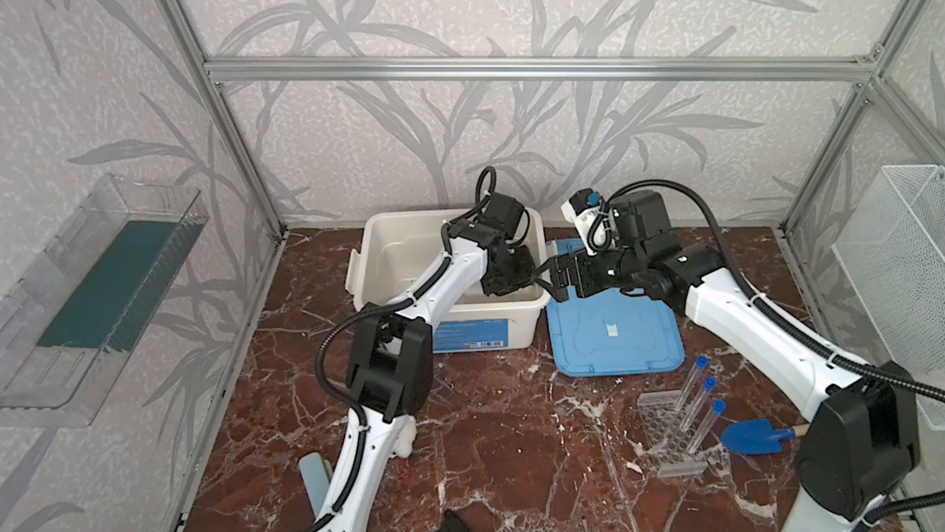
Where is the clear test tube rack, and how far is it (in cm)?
(664, 440), 91.5 cm
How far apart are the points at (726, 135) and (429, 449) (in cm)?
84.6
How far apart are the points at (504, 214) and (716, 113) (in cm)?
51.7
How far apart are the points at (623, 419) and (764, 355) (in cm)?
43.9
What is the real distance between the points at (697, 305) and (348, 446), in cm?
44.8
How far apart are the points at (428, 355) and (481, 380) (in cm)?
35.4
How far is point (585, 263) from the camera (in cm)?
76.0
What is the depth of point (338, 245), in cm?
120.2
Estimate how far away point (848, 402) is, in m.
0.462
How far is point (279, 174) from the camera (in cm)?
116.2
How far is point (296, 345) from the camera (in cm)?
104.7
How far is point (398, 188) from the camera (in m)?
1.207
